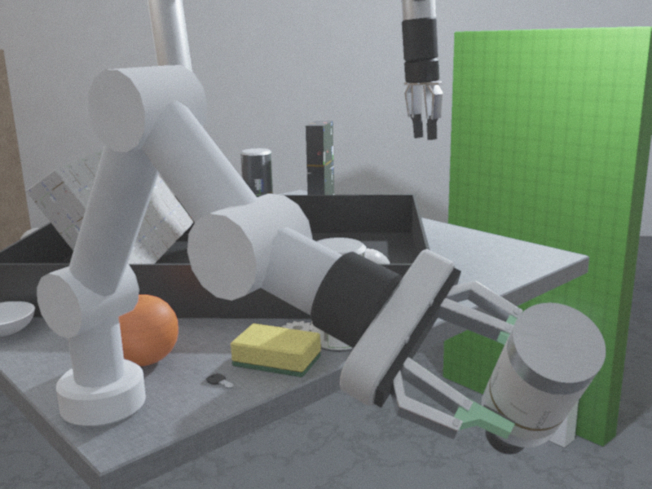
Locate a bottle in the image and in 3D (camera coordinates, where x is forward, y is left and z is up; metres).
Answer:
(543, 373), at (0.368, -0.117, -0.070)

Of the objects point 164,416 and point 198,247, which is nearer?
point 198,247

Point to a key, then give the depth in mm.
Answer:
(218, 381), 729 mm

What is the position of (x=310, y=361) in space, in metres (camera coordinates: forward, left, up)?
(0.756, 0.017, -0.130)

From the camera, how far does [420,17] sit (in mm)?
1256

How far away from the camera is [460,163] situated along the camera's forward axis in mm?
2369

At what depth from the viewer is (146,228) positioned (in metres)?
1.062

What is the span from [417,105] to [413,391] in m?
1.470

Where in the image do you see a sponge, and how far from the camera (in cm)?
(276,350), 74.0 cm

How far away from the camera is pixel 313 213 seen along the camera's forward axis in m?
1.258

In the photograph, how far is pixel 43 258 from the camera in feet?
3.518

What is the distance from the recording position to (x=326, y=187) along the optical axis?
1457mm

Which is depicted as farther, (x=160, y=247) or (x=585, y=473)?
(x=585, y=473)

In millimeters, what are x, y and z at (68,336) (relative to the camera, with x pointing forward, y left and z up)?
(629, 238, -85)

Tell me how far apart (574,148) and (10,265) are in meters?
1.664

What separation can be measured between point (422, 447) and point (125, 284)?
1.753 m

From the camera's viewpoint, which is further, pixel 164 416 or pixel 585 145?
pixel 585 145

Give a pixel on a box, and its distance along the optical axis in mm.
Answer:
(319, 157), 1426 mm

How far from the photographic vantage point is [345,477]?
206.8 centimetres

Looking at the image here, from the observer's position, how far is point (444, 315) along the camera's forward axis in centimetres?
46.9

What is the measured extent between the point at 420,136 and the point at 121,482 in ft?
3.133
